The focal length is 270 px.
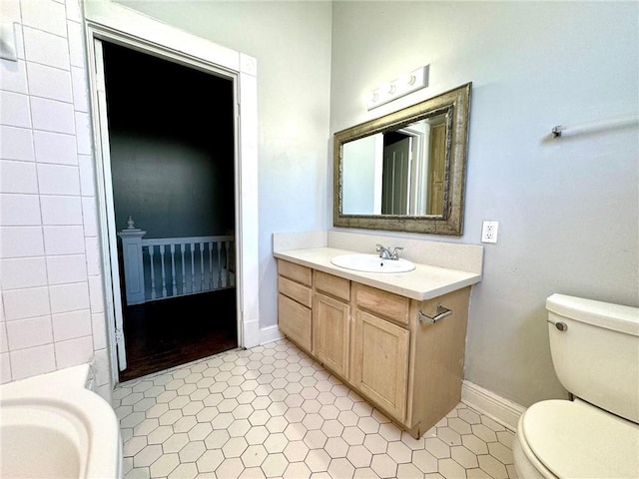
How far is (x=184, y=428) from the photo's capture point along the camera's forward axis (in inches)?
52.8

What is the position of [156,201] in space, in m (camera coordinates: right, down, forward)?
(-2.23, -0.52, 3.63)

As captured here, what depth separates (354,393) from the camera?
162 centimetres

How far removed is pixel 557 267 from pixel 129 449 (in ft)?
6.86

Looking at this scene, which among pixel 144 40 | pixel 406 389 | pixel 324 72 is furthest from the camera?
pixel 324 72

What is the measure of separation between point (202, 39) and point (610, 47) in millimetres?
2033

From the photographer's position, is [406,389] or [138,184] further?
[138,184]

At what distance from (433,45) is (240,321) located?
2.27 meters

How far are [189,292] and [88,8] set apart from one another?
2877 mm

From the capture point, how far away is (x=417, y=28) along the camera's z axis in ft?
5.31

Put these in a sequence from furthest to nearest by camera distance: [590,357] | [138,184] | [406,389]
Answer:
[138,184] > [406,389] > [590,357]

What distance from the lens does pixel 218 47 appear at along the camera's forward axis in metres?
1.74

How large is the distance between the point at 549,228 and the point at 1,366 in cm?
221

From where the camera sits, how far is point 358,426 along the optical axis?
1366 millimetres

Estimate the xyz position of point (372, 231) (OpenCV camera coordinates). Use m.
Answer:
(0.40, -0.06, 2.01)

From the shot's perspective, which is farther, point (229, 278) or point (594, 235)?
point (229, 278)

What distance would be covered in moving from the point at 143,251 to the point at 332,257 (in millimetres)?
2615

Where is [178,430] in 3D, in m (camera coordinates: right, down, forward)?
(-0.71, 0.95, 1.33)

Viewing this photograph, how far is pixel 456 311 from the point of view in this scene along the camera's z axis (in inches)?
55.0

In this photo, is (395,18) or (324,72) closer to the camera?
(395,18)

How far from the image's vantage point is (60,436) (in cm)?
79

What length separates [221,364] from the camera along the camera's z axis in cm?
191

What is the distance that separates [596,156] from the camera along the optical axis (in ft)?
3.46
